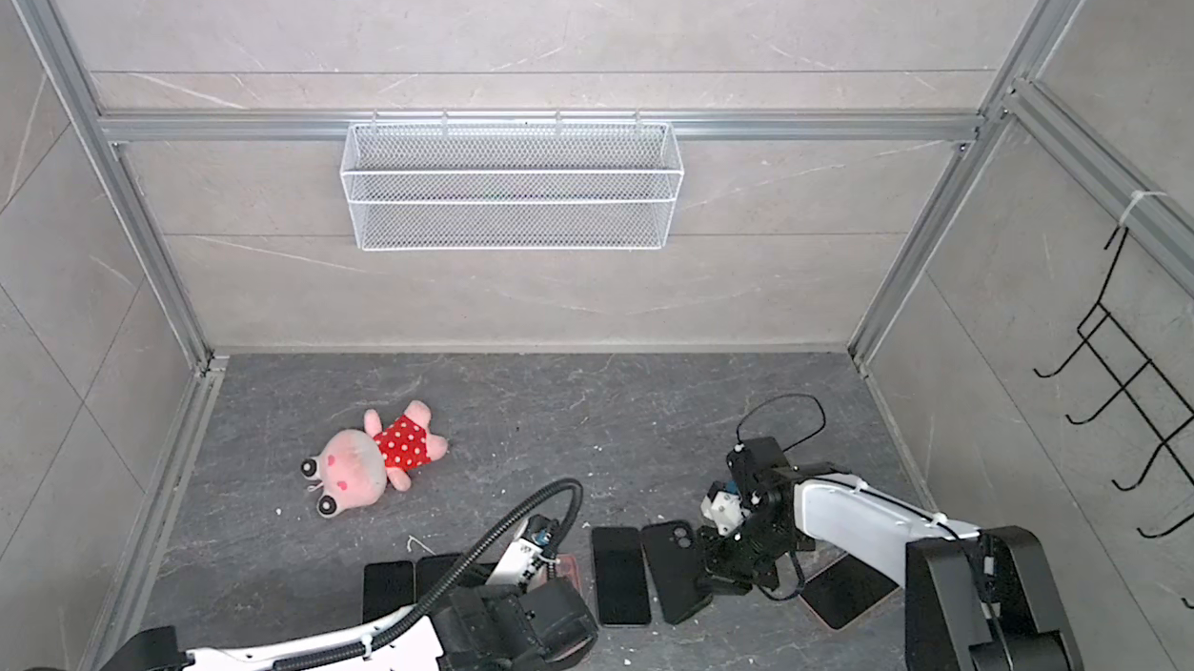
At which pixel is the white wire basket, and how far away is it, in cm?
(532, 194), 102.6 cm
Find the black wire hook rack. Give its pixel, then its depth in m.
(1142, 386), 0.737 m
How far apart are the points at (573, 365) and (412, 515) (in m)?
0.400
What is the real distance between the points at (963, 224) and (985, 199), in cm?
5.4
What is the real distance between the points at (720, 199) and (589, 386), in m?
0.359
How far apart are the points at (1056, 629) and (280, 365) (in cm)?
109.0
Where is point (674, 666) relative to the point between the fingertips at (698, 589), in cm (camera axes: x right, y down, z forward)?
-4.6, 8.5, -5.0
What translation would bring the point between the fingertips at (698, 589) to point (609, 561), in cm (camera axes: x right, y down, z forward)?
-11.3, -2.7, 4.5
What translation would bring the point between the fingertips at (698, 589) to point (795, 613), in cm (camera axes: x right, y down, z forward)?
12.9, 3.2, -0.1
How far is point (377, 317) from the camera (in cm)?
120.4
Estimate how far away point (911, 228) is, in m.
1.086
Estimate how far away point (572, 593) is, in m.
0.591
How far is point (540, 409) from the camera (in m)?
1.152
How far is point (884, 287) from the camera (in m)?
1.164
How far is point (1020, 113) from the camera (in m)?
0.877
